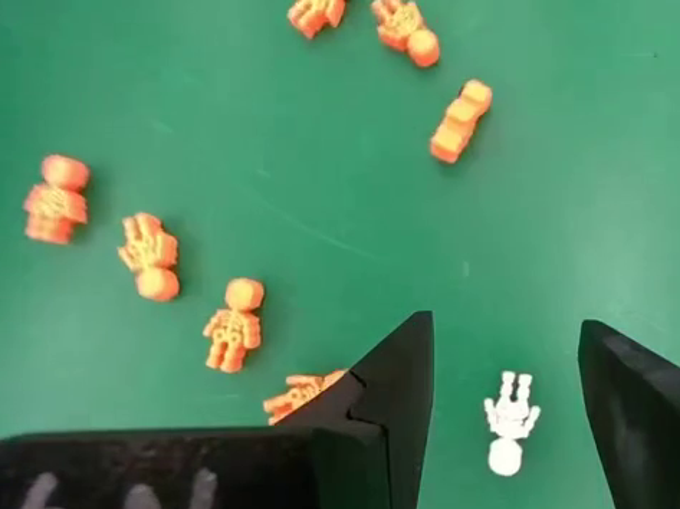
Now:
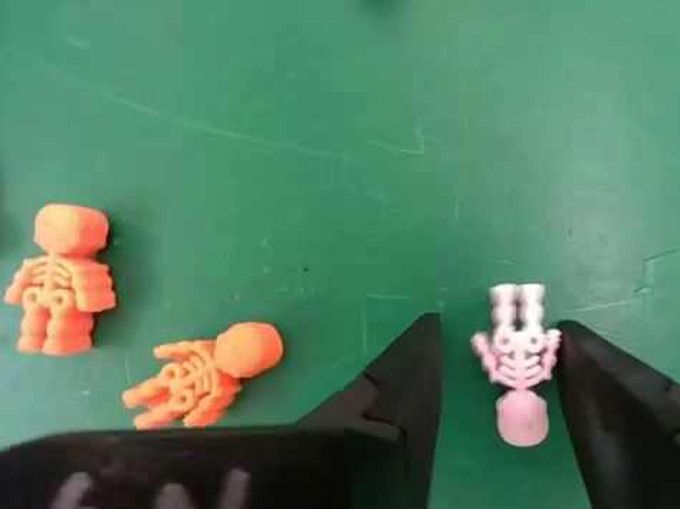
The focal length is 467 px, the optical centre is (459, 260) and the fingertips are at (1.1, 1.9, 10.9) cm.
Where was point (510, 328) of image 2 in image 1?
[508, 399]
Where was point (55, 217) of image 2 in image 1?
[240, 290]
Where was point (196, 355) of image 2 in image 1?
[310, 386]
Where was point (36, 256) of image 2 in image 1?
[224, 309]
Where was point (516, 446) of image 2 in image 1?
[500, 475]
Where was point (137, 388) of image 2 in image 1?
[272, 400]
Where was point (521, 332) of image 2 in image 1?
[514, 404]
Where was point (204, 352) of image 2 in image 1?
[316, 385]
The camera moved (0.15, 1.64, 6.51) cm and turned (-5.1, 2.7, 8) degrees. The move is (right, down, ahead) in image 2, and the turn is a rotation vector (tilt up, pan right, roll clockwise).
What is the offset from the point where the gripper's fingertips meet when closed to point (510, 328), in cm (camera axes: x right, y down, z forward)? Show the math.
Match in image 1: (508, 399)
Lens distortion: small
With the camera's turn undone = (508, 399) rotated by (5.1, -2.7, -8) degrees = (501, 348)
Disparity in y = 348 - 328 = 20 px
Pixels from centre = 348 - 260 = 88 px
Depth = (focal length * move down - pixels from centre * move ahead) / disparity = (467 * 1.64 - 88 * 6.51) / 20 = (765.88 - 572.88) / 20 = 193 / 20 = 9.7 cm
Right of the camera = (x - centre x) * depth / focal length = (510 - 459) * 9.7 / 467 = 1.1 cm
Down from the camera = (y - centre y) * depth / focal length = (328 - 260) * 9.7 / 467 = 1.4 cm
Offset = (right, down, depth) - fingertips = (1.1, 1.4, 9.7) - (1.1, 1.9, 10.9) = (0.0, -0.5, -1.2) cm
If I closed now, would that point be between the fingertips? yes
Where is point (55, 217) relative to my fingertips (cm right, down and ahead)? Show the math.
Match in image 1: (240, 290)
Lens distortion: small
With the camera's turn undone = (240, 290) rotated by (5.1, -2.7, -8) degrees = (217, 281)
Disparity in x = 217 - 55 = 162 px
Pixels from centre = 217 - 459 = -242 px
Depth = (focal length * move right - pixels from centre * move ahead) / disparity = (467 * 0.15 - (-242) * 6.51) / 162 = (70.05 - (-1575.42)) / 162 = 1645.47 / 162 = 10.2 cm
Right of the camera ≈ -9.0 cm
Down from the camera ≈ -0.9 cm
Offset = (right, down, depth) - fingertips = (-9.0, -0.9, 10.2) - (1.1, 1.9, 10.9) = (-10.1, -2.8, -0.7) cm
If I closed now, would that point be between the fingertips? no
